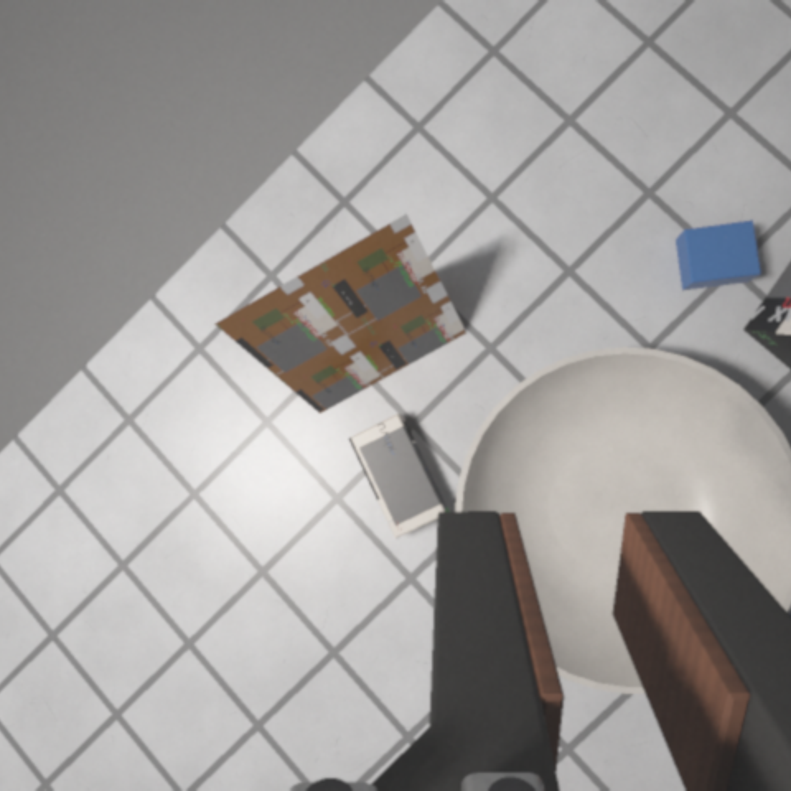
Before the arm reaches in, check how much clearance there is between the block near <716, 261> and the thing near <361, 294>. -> 114 millimeters.
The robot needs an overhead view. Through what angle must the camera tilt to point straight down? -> 10°.
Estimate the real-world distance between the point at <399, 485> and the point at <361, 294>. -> 103 millimeters.
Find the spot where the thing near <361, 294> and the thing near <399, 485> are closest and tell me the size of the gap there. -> 21 millimeters.
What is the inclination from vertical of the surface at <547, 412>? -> 45°.
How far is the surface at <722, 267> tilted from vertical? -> 90°.
